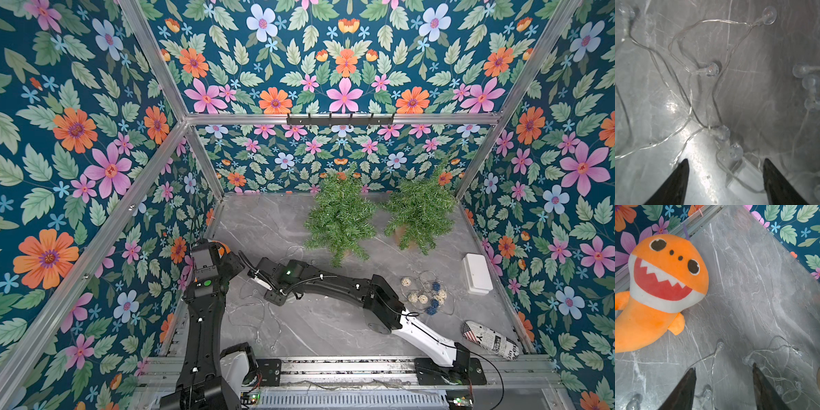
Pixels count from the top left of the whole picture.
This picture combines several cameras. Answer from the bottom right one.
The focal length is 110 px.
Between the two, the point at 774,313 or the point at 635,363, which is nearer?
the point at 635,363

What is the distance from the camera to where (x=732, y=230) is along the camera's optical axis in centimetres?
35.9

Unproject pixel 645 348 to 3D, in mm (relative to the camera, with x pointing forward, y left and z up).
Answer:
(216, 128, -69)

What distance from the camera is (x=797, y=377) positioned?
11.58 inches

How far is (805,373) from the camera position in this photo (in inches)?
12.09

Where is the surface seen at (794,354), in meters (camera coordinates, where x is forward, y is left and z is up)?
(0.311, -0.223, -0.127)

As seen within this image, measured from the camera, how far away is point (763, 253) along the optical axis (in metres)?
0.376

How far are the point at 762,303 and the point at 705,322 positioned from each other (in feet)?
0.568

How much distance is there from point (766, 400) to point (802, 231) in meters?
0.518

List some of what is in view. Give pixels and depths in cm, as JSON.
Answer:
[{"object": "grey marble worktop", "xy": [754, 276], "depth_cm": 33.8}]

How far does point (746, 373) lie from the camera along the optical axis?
0.842ft

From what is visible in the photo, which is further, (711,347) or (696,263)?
(711,347)

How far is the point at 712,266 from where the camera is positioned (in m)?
0.303

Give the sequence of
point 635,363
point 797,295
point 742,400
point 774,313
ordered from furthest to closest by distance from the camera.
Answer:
point 797,295 > point 774,313 > point 742,400 > point 635,363

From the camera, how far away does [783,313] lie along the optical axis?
33.7cm

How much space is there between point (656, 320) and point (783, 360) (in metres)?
0.316

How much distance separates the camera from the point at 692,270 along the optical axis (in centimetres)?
18.0

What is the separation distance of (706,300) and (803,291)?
0.359 m
